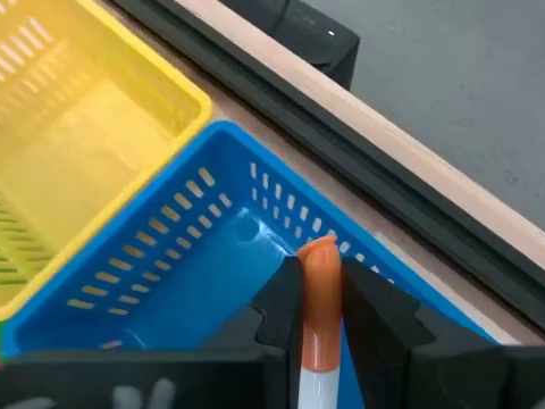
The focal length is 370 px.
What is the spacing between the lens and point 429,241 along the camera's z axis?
17.7 centimetres

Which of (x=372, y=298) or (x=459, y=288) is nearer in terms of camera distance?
(x=372, y=298)

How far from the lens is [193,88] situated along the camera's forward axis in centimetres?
14.8

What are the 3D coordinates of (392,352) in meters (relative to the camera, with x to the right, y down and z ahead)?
(0.021, 0.026, 0.065)

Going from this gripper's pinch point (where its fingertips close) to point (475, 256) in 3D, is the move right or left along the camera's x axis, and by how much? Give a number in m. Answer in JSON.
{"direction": "right", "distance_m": 0.077}

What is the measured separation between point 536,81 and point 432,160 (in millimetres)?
1224

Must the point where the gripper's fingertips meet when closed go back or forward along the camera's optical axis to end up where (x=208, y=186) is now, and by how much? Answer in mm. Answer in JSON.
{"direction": "forward", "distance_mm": 53}

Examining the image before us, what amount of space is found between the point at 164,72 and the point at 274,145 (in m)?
0.069

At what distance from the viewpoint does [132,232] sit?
14.3cm

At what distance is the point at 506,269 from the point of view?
160 millimetres

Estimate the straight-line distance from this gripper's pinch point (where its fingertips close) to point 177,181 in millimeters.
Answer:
69

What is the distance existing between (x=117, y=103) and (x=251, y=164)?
0.112 metres

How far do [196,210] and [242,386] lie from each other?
13.4cm

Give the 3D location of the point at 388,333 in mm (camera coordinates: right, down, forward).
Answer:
(21, 23, 66)

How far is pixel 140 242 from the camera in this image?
0.493 feet

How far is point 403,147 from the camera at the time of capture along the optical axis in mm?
192

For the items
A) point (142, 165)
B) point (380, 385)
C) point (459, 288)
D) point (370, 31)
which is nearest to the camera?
point (380, 385)

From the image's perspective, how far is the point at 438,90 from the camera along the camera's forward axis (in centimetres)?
111.9

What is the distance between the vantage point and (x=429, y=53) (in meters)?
1.154

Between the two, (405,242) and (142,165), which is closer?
(405,242)

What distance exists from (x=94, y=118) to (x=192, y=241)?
0.099 metres

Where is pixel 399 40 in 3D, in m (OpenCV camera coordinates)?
(0.411, -0.532, 1.176)

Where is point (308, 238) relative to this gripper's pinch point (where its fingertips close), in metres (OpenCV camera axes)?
(0.002, -0.004, 0.058)

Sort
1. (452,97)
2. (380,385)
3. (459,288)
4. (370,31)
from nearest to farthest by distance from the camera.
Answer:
(380,385) < (459,288) < (452,97) < (370,31)

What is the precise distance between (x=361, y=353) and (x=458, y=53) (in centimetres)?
131.2

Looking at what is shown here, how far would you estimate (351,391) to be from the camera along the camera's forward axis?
0.164m

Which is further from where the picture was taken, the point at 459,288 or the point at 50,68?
the point at 50,68
